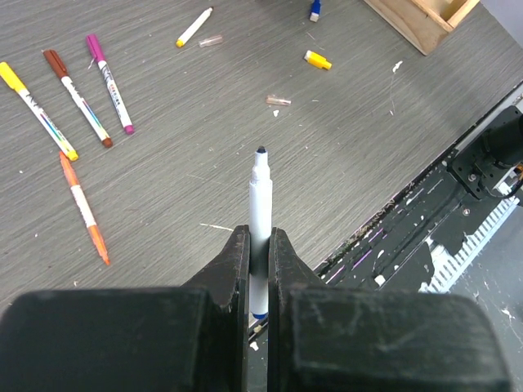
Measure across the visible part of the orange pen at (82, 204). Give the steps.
Physical span ≈ 13.6 cm
Opposite edges: (60, 152), (108, 264)
Span in the image = √((108 − 60)² + (264 − 152)²) = 122 px
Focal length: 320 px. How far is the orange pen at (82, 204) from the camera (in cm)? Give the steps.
Depth = focal length × physical span ÷ span in the image = 320 × 13.6 ÷ 122 = 35.7 cm
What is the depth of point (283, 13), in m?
0.49
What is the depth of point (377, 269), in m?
0.41
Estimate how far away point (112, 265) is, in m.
0.34
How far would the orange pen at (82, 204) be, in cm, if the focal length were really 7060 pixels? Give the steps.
Depth = focal length × physical span ÷ span in the image = 7060 × 13.6 ÷ 122 = 787.0 cm
